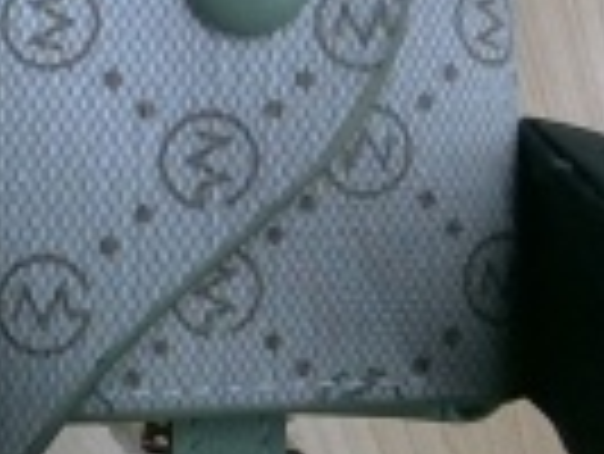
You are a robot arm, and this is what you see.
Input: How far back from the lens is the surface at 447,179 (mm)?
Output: 87 millimeters
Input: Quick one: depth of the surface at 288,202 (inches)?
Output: 3.3 inches
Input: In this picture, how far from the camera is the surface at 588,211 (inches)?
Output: 3.3 inches
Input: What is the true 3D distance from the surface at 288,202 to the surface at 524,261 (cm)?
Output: 2.3 centimeters
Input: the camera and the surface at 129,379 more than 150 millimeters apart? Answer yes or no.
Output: No
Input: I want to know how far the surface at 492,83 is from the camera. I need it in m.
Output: 0.088 meters
